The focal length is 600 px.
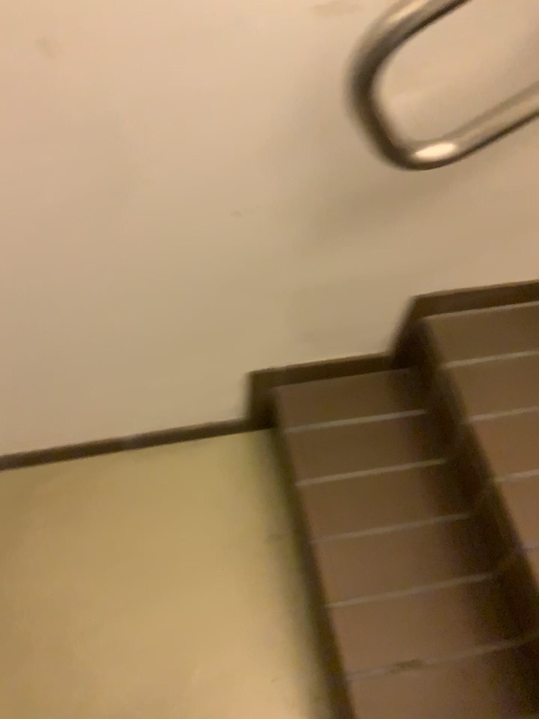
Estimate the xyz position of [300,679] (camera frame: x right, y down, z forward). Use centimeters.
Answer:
(6, 59, 108)

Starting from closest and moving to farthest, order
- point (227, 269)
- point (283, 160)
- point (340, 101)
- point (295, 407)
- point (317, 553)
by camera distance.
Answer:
point (340, 101) → point (283, 160) → point (227, 269) → point (317, 553) → point (295, 407)

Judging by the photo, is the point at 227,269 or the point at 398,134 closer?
the point at 398,134

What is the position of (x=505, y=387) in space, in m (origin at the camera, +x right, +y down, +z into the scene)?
(0.40, 0.06, 1.01)

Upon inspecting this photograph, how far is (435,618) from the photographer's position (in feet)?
3.24

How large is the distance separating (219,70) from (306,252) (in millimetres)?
329

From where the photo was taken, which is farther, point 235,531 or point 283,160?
point 235,531

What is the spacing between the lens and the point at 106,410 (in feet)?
3.83

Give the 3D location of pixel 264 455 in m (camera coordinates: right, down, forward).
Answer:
(-0.01, 0.23, 1.33)

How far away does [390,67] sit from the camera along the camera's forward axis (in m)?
0.69

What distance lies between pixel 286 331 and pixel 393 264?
22 cm

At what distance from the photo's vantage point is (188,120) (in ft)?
2.23

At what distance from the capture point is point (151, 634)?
111 cm

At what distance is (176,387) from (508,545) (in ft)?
2.09

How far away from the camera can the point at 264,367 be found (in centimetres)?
116

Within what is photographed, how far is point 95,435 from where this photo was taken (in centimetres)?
123

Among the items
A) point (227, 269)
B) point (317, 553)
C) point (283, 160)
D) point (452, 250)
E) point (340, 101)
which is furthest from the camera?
point (317, 553)

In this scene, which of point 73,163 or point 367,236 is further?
point 367,236

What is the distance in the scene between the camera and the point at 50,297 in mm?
874

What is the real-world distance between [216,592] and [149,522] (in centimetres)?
20

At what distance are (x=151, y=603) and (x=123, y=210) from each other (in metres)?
0.75

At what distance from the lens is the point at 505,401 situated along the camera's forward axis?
1.00 metres

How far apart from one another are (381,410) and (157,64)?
79cm
